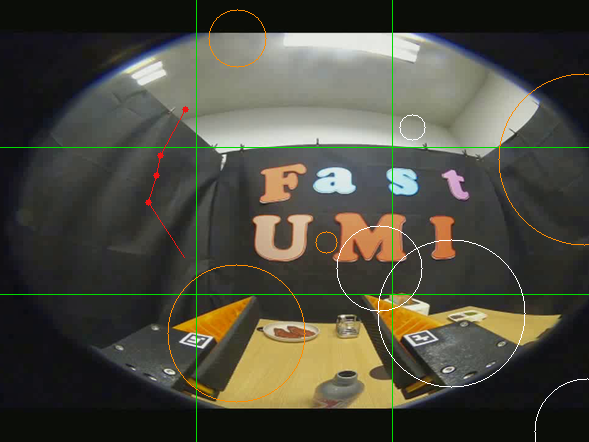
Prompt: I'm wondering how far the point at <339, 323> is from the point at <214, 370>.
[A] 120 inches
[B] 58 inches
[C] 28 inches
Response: C

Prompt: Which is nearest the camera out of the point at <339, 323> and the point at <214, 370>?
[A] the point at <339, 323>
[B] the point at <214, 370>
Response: B

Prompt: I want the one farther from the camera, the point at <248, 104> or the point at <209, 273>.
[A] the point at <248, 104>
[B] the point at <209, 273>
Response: A

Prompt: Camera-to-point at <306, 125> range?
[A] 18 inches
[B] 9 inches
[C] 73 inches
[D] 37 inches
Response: C

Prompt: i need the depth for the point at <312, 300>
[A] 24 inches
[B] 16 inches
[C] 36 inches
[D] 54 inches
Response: C

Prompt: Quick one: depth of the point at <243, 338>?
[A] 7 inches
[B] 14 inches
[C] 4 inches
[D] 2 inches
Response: C

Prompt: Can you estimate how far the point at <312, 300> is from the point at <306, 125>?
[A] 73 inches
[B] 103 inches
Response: A

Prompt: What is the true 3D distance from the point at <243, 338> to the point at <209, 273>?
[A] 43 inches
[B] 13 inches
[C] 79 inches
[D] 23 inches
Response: A

